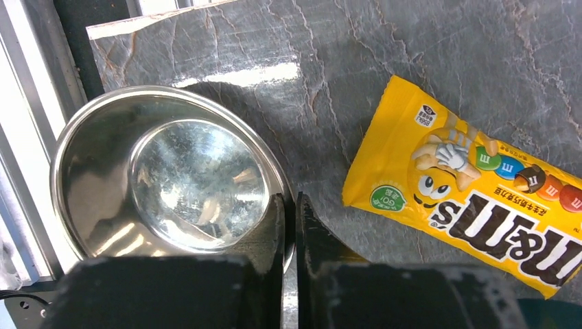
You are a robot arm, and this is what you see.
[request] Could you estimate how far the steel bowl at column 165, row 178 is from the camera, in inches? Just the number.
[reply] 6.6
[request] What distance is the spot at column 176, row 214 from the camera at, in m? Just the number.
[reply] 0.173
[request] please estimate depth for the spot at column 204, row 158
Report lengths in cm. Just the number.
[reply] 16.1
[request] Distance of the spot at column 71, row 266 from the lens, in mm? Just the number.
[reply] 192
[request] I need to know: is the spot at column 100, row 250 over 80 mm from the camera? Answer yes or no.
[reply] yes
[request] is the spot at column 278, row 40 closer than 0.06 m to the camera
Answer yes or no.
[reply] no
